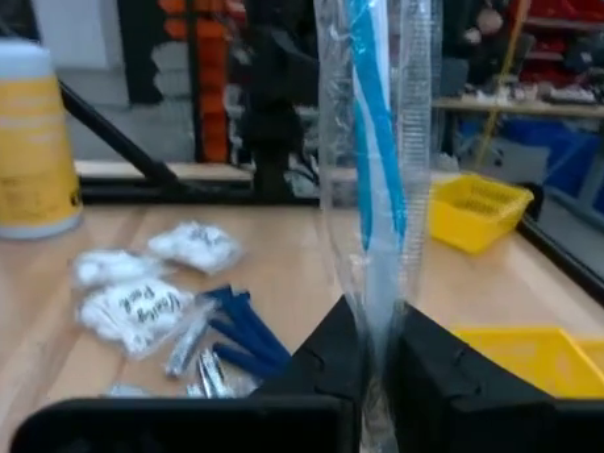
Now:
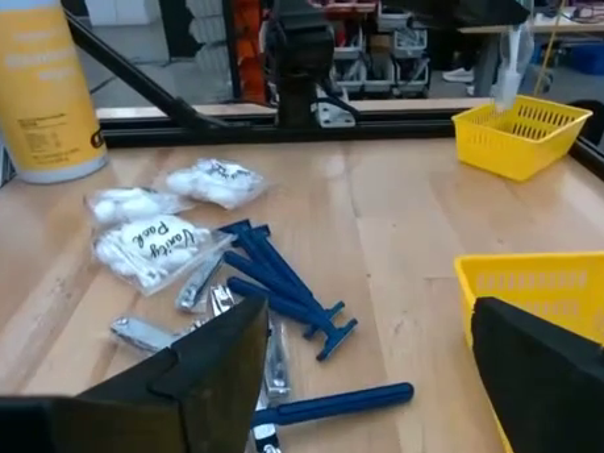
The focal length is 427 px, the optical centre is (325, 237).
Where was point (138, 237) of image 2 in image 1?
[125, 301]
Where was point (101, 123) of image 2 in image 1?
[81, 181]
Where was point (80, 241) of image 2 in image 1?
[59, 303]
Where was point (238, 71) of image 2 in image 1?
[201, 124]
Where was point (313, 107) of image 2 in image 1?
[287, 176]
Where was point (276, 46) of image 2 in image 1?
[257, 121]
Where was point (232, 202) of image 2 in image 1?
[213, 267]
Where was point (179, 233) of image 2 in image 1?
[165, 298]
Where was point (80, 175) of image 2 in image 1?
[55, 233]
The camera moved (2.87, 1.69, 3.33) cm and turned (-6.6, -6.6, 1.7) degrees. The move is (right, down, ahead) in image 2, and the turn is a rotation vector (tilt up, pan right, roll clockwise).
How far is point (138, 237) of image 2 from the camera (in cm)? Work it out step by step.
Match in image 1: (125, 301)
Lens distortion: small
Without the rotation = (125, 301) rotated by (6.6, 6.6, -1.7) degrees = (185, 254)
Shift in x = 185 - 138 = 47 px
Pixels from centre = 185 - 325 = -140 px
Depth = (focal length * move right - pixels from centre * move ahead) / shift = (427 * 2.87 - (-140) * 3.33) / 47 = (1225.49 - (-466.2)) / 47 = 1691.69 / 47 = 36.0 cm
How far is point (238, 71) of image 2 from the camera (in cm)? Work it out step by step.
Match in image 1: (201, 124)
Lens distortion: small
Without the rotation = (201, 124) rotated by (6.6, 6.6, -1.7) degrees = (245, 76)
Shift in x = 245 - 238 = 7 px, too small to triangulate
Depth by eye ~ 262.6 cm
